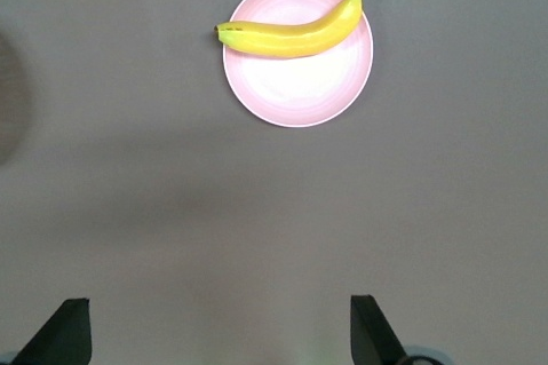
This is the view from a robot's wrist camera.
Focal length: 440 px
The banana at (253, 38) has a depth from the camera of 55.1 cm.
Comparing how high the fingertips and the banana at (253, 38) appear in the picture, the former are lower.
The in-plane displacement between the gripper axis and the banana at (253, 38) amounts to 1.9 cm to the right and 14.5 cm up.
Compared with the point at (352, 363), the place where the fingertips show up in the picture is higher.
